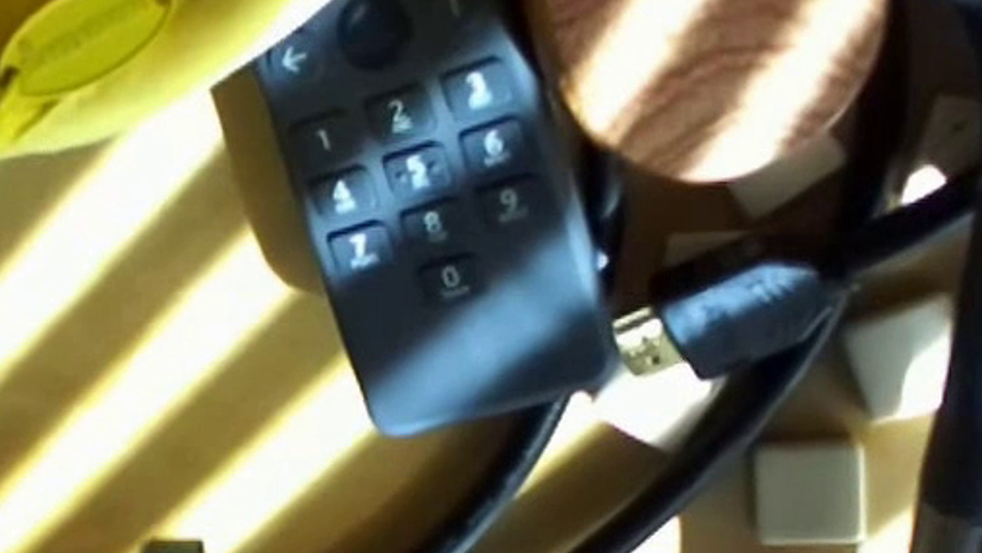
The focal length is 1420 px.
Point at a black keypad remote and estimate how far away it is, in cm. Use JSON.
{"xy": [428, 145], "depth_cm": 22.3}
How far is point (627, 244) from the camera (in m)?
0.243
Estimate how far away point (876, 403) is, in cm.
23.9
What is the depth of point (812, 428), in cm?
24.7
